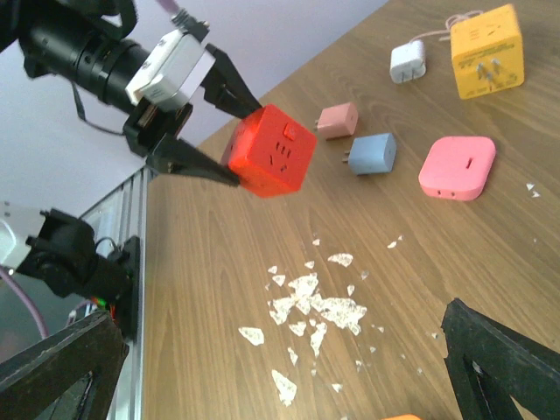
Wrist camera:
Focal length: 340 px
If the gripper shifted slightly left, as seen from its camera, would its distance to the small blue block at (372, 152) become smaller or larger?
larger
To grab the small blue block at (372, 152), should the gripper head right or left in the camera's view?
right
